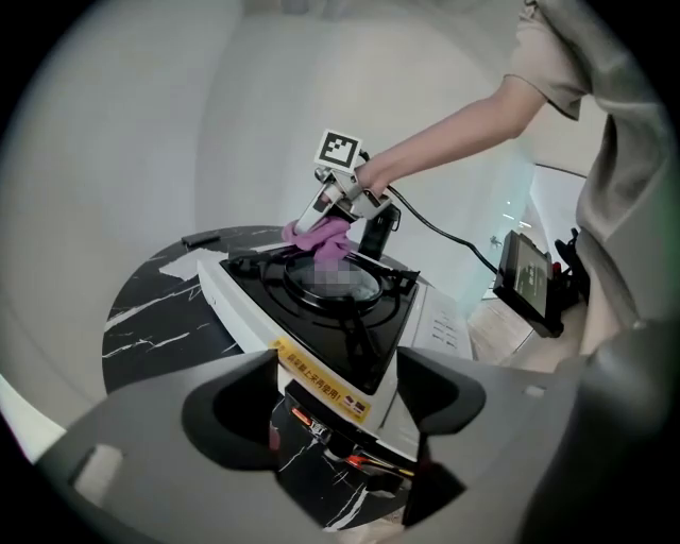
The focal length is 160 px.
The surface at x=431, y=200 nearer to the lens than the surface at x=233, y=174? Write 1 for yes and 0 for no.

0

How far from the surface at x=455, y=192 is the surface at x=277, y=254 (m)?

approx. 1.484 metres

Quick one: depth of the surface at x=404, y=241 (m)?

approx. 1.152 metres

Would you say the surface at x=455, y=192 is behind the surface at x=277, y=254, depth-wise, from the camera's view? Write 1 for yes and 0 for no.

1

